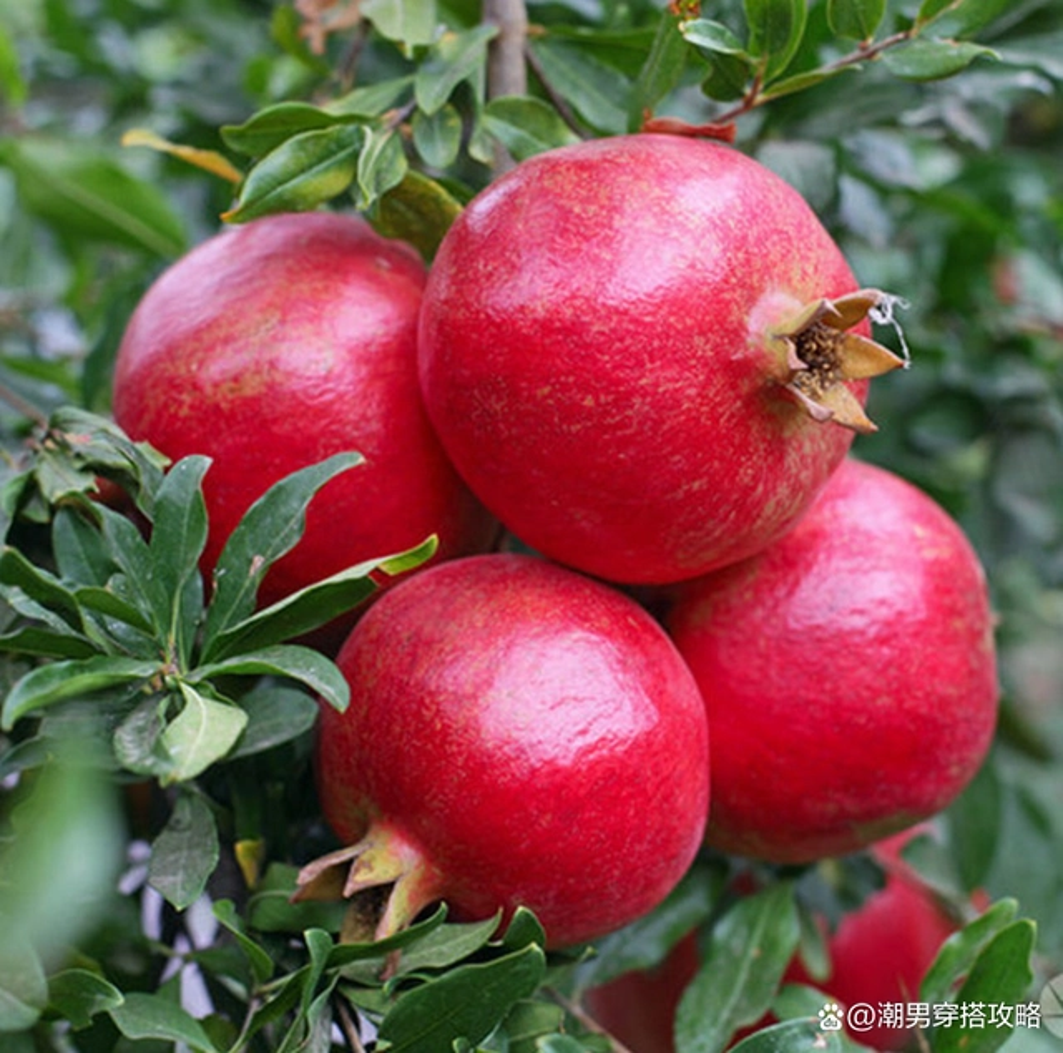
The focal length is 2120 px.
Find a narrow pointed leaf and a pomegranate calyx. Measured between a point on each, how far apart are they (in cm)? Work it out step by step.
Narrow pointed leaf: pixel (264, 543), depth ≈ 43.5 cm
Pomegranate calyx: pixel (374, 876), depth ≈ 44.1 cm
Gap across the image ≈ 7.2 cm
Depth gap = 44.1 - 43.5 = 0.6 cm
Straight-line distance = √(gap across the image² + depth gap²) = √(7.2² + 0.6²) = 7.2 cm
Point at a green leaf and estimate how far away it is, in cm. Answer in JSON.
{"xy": [316, 603], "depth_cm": 42.9}
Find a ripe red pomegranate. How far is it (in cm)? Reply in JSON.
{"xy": [643, 354], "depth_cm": 43.4}
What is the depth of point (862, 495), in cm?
51.0
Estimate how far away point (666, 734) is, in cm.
45.3
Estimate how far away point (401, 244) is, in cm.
50.9
